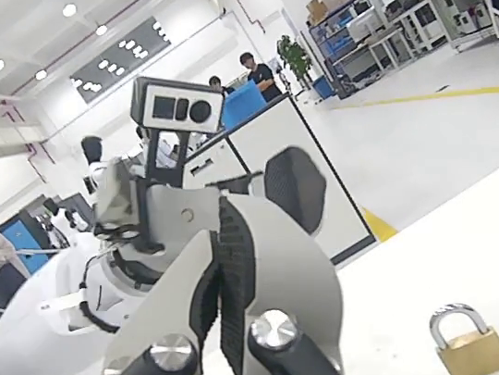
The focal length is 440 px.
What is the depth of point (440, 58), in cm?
519.6
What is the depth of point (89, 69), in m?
6.13
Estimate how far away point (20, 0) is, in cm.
490.3
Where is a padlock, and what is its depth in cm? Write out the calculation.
Position in the image: (473, 355)
Opposite edges: (440, 358), (490, 327)
Apparent span = sqrt((490 - 440)^2 + (358 - 327)^2) = 59 px
Real span: about 4.1 cm
Depth = focal length * real span / apparent span = 440 * 4.1 / 59 = 30.6 cm
